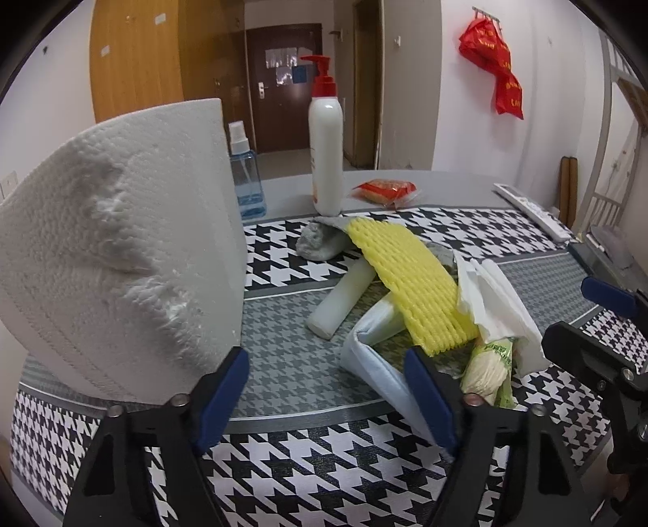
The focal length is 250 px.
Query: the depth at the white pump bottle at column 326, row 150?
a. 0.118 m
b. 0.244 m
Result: b
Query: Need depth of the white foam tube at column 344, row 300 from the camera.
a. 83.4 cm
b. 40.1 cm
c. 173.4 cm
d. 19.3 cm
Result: d
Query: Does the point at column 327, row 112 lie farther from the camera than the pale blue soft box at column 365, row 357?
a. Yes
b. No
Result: a
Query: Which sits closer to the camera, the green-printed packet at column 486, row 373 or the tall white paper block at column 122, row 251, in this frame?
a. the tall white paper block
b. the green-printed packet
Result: a
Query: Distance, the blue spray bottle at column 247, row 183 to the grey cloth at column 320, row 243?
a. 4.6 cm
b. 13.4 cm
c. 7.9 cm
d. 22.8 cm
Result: b
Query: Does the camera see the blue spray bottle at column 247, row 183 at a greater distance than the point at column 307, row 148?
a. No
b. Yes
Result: a
